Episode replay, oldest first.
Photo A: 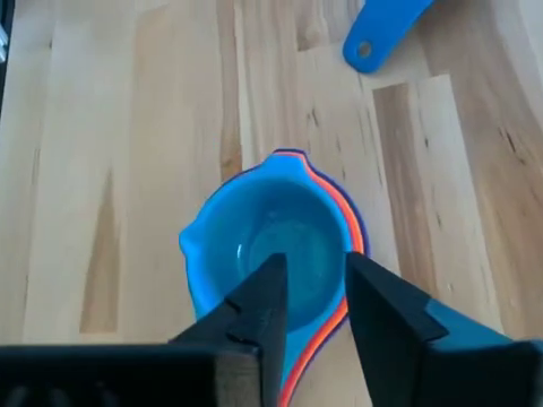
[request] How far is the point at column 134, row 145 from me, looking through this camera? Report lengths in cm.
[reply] 27.5 cm.
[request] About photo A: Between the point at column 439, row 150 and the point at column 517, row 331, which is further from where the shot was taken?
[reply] The point at column 439, row 150.
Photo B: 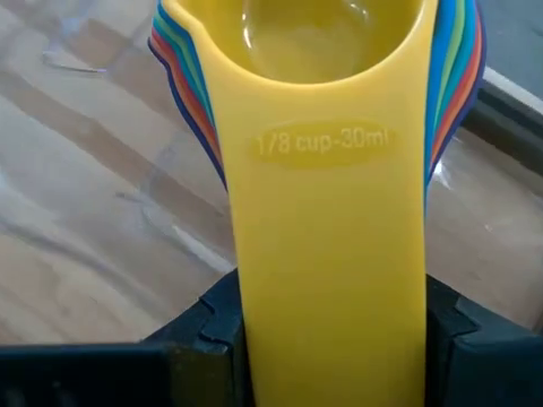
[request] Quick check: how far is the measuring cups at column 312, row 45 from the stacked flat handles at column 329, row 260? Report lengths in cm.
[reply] 4.3 cm.
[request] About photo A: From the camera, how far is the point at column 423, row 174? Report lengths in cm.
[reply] 20.2 cm.
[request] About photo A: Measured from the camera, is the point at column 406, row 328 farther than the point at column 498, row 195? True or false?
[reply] False.
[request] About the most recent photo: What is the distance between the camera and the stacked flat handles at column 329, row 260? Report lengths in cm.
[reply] 6.1 cm.
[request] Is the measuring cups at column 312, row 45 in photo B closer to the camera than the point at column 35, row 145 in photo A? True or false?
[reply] True.
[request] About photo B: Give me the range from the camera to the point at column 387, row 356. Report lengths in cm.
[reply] 6.4 cm.
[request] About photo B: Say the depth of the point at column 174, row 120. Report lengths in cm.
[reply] 22.7 cm.
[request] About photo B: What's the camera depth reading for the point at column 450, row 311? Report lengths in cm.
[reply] 6.8 cm.
